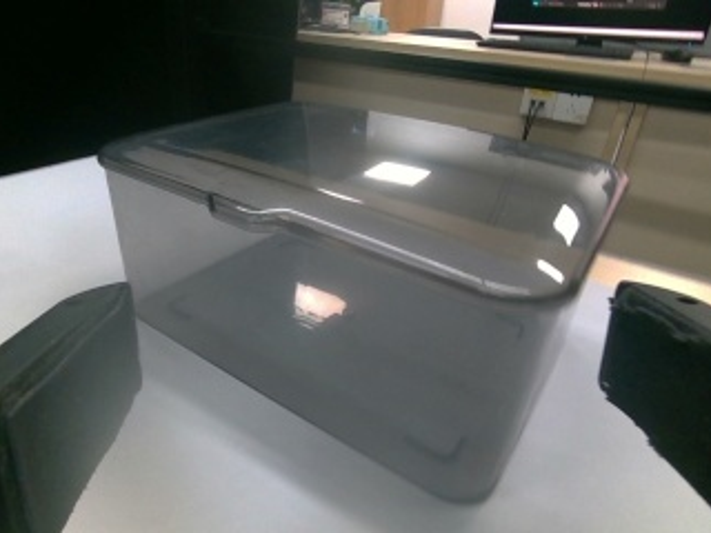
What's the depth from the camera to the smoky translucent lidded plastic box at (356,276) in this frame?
17 cm

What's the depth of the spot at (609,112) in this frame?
127 cm

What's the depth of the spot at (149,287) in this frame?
26 cm

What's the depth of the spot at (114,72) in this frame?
125 cm

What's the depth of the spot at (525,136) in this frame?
135 cm

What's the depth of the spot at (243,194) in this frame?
19 cm

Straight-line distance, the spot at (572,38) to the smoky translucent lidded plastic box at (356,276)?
170 cm

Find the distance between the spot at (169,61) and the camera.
139 cm

